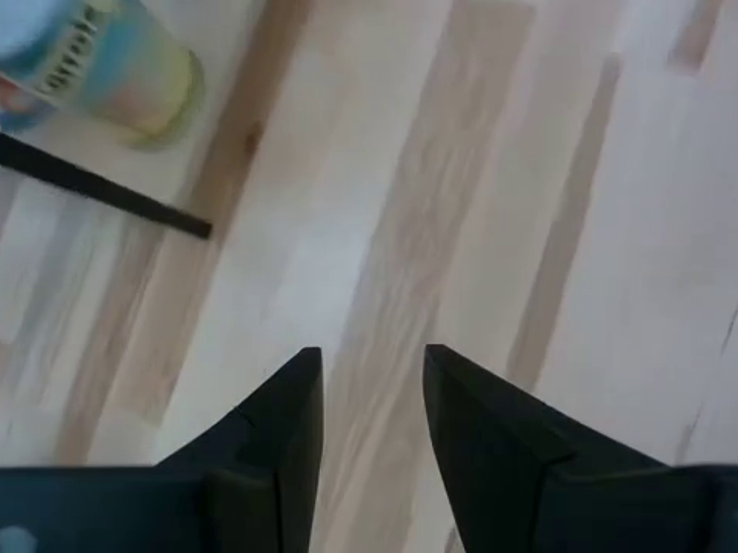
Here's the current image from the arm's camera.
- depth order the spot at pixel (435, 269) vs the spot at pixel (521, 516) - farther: the spot at pixel (435, 269)
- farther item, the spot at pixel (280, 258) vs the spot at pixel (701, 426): the spot at pixel (280, 258)
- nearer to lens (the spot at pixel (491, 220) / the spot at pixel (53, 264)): the spot at pixel (491, 220)
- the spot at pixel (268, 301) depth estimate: 29.3 centimetres
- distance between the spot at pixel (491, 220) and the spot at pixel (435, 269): 3.9 centimetres
